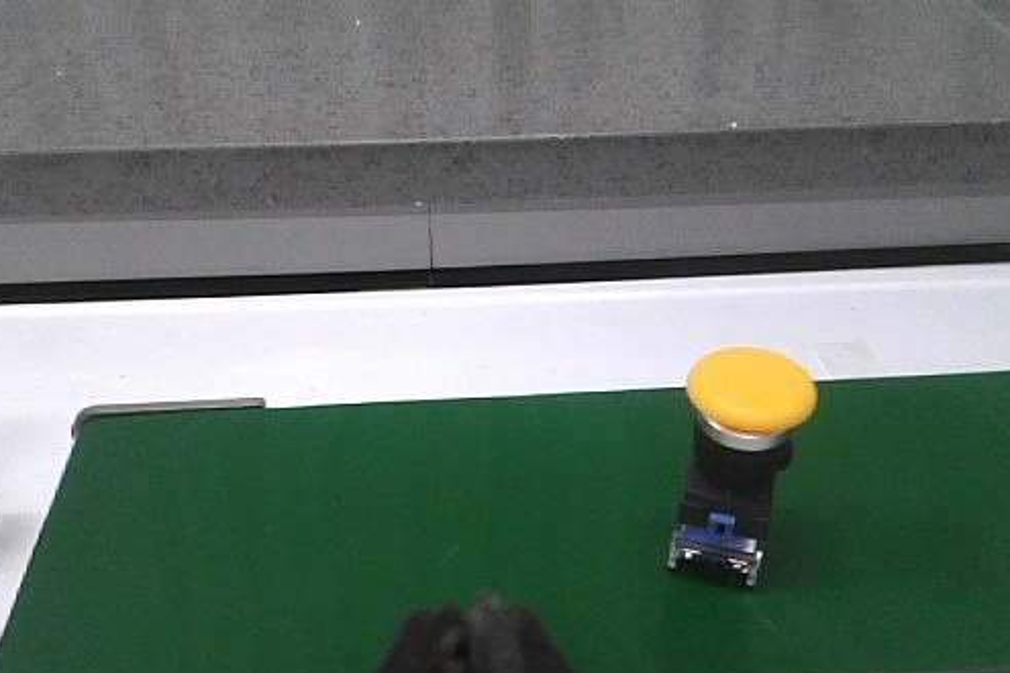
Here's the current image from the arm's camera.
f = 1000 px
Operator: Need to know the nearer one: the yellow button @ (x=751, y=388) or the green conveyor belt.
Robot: The yellow button.
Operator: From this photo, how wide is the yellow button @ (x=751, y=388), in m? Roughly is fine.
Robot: 0.04 metres.
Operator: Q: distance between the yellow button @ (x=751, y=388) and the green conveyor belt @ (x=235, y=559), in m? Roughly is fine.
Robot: 0.18 metres.
